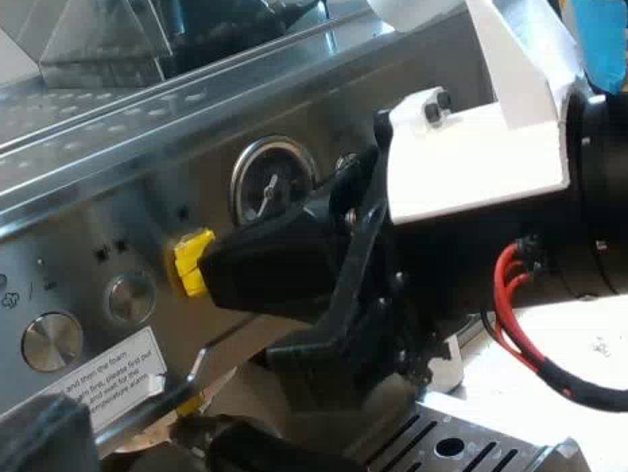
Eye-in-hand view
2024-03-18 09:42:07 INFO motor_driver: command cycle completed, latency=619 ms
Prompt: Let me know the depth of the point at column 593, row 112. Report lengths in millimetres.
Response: The point at column 593, row 112 sits about 256 millimeters away.

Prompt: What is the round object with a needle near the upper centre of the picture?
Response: It is a dial gauge mounted on the metal panel.

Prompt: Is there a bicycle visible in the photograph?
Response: No, there is not.

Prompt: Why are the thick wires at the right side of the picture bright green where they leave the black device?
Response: The wires are not green there; they are red.

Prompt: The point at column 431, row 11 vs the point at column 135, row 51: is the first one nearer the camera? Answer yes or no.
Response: Yes.

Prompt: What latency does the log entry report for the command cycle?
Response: 619 ms

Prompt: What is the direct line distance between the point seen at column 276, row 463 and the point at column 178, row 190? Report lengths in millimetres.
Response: About 106 millimeters apart.

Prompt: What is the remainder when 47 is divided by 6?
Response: The remainder is 5.

